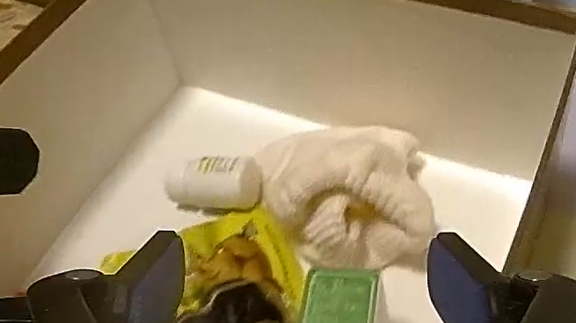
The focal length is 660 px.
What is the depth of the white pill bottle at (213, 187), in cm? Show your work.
True span ≈ 2.8 cm
Endpoints: (213, 155), (213, 212)
Span in the image = 212 - 155 = 57 px
Depth = focal length * true span / span in the image = 660 * 2.8 / 57 = 32.4 cm
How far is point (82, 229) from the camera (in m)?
0.343
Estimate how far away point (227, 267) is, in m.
0.287
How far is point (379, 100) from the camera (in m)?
0.313
